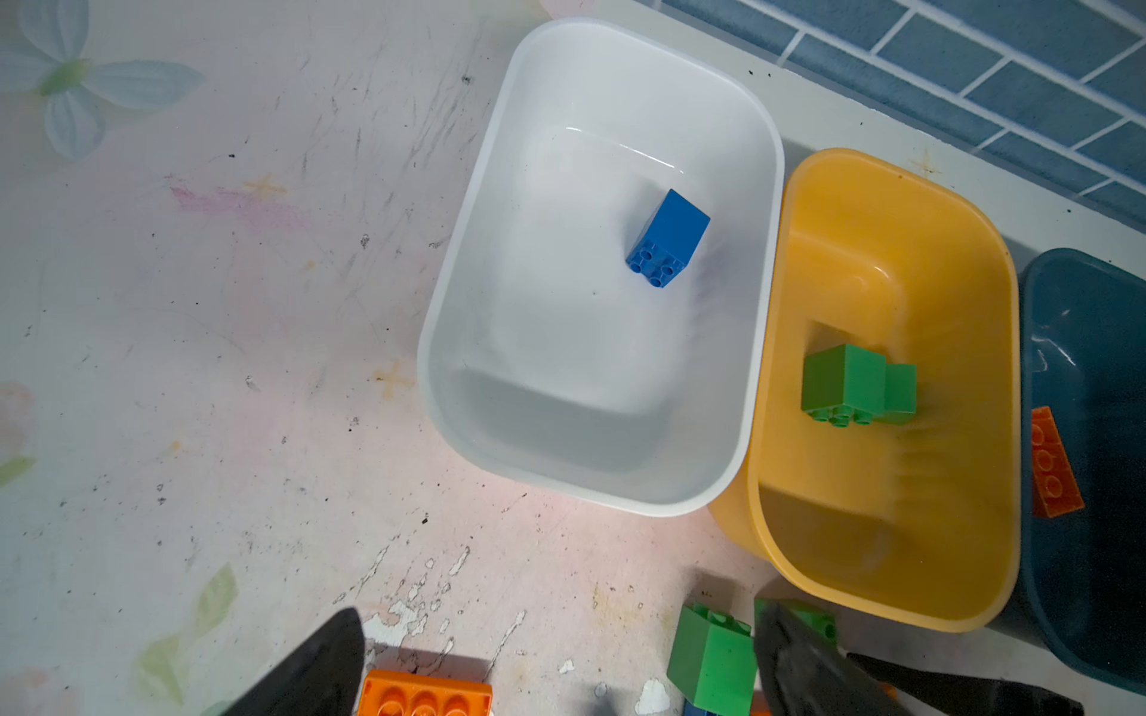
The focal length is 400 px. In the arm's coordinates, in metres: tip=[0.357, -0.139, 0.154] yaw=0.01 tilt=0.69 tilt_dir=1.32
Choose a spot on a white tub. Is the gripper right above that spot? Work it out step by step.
White tub: pixel (587, 376)
Going straight down, the gripper lands at: (505, 532)
Offset right in the image ≈ 0.049 m
Offset up in the image ≈ 0.086 m
Image right, in the arm's axes = (cos(yaw), sin(yaw)) = (cos(0.01), sin(0.01)) = (1.000, 0.010)
Image up, in the arm's axes = (-sin(yaw), cos(yaw)) = (-0.010, 1.000)
Move = offset right × image right + offset up × image up = 0.049 × (1.000, 0.010) + 0.086 × (-0.010, 1.000) = (0.048, 0.086) m
New position = tip + move = (0.357, -0.139) + (0.048, 0.086) = (0.405, -0.053) m
Length of the move = √(0.048² + 0.086²) = 0.098 m
Lined up (within 0.02 m)? 0.098 ≥ 0.02, so no
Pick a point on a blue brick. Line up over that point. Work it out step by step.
Blue brick: pixel (658, 257)
Going straight down, the gripper lands at: (505, 532)
Offset right in the image ≈ 0.090 m
Offset up in the image ≈ 0.153 m
Image right, in the arm's axes = (cos(yaw), sin(yaw)) = (cos(0.01), sin(0.01)) = (1.000, 0.010)
Image up, in the arm's axes = (-sin(yaw), cos(yaw)) = (-0.010, 1.000)
Move = offset right × image right + offset up × image up = 0.090 × (1.000, 0.010) + 0.153 × (-0.010, 1.000) = (0.088, 0.154) m
New position = tip + move = (0.357, -0.139) + (0.088, 0.154) = (0.445, 0.015) m
Length of the move = √(0.088² + 0.154²) = 0.177 m
Lined up before moving (within 0.02 m)? 0.177 ≥ 0.02, so no
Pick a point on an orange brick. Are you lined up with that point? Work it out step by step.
Orange brick: pixel (407, 690)
Going straight down, the gripper lands at: (505, 532)
Offset right in the image ≈ -0.048 m
Offset up in the image ≈ -0.068 m
Image right, in the arm's axes = (cos(yaw), sin(yaw)) = (cos(0.01), sin(0.01)) = (1.000, 0.010)
Image up, in the arm's axes = (-sin(yaw), cos(yaw)) = (-0.010, 1.000)
Move = offset right × image right + offset up × image up = -0.048 × (1.000, 0.010) + (-0.068) × (-0.010, 1.000) = (-0.047, -0.068) m
New position = tip + move = (0.357, -0.139) + (-0.047, -0.068) = (0.310, -0.207) m
Length of the move = √((-0.047)² + (-0.068)²) = 0.083 m
Lined up (within 0.02 m)? 0.083 ≥ 0.02, so no
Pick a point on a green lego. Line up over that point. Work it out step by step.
Green lego: pixel (845, 371)
Going straight down, the gripper lands at: (505, 532)
Offset right in the image ≈ 0.204 m
Offset up in the image ≈ 0.087 m
Image right, in the arm's axes = (cos(yaw), sin(yaw)) = (cos(0.01), sin(0.01)) = (1.000, 0.010)
Image up, in the arm's axes = (-sin(yaw), cos(yaw)) = (-0.010, 1.000)
Move = offset right × image right + offset up × image up = 0.204 × (1.000, 0.010) + 0.087 × (-0.010, 1.000) = (0.203, 0.089) m
New position = tip + move = (0.357, -0.139) + (0.203, 0.089) = (0.560, -0.050) m
Length of the move = √(0.203² + 0.089²) = 0.222 m
Lined up before moving (within 0.02 m)? 0.222 ≥ 0.02, so no
